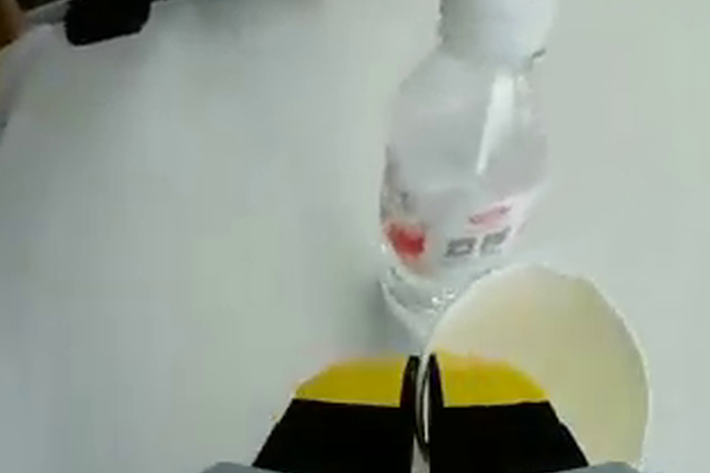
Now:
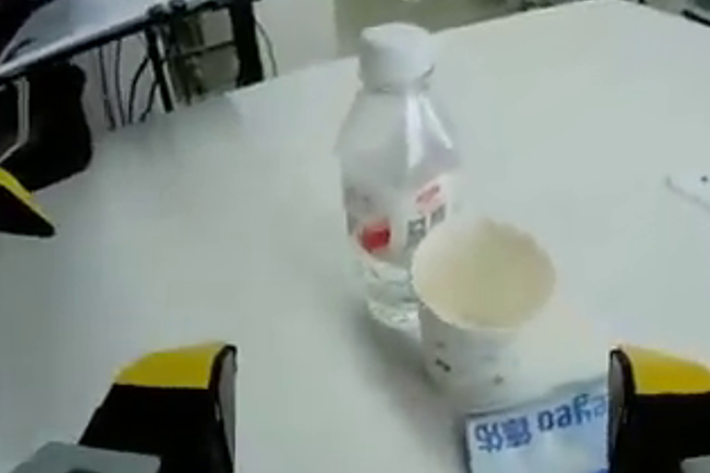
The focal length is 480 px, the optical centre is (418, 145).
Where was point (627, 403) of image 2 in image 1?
on the gripper
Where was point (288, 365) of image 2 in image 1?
[273, 334]
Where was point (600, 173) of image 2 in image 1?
[700, 196]
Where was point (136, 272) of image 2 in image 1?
[148, 169]
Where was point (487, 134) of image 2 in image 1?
[590, 106]
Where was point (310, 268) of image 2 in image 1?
[338, 218]
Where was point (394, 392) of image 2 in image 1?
hidden
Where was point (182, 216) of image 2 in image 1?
[217, 113]
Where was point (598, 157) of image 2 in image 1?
[703, 175]
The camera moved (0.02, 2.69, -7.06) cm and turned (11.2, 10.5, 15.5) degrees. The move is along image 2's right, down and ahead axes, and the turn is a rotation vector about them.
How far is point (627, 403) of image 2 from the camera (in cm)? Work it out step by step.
In image 1: it moves with the camera, so can't triangulate
Estimated depth ≈ 8.0 cm
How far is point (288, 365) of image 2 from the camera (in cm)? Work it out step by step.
In image 1: (273, 334)
Lens distortion: too large to triangulate
Estimated depth ≈ 25.4 cm
